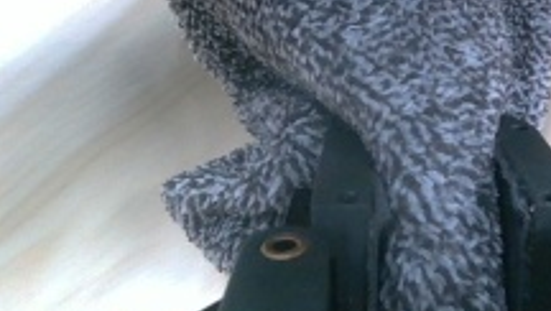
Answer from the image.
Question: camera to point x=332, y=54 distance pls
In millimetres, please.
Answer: Approx. 79 mm.

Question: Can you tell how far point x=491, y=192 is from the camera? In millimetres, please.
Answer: Approx. 70 mm.

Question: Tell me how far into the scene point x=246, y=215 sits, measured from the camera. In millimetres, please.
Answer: Approx. 92 mm.

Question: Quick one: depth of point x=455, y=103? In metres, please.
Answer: Approx. 0.073 m.

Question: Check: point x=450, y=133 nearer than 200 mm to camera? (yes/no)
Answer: Yes.

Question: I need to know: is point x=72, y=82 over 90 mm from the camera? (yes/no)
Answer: Yes.

